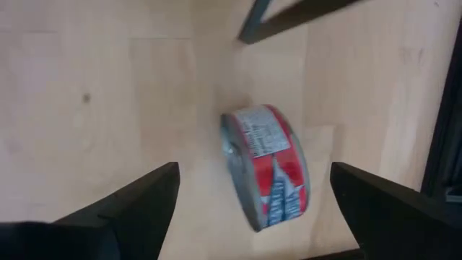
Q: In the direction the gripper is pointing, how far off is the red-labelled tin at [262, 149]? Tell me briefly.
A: About 0.021 metres, forward only.
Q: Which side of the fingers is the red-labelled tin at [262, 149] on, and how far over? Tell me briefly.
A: Estimate: 0.006 metres to the right.
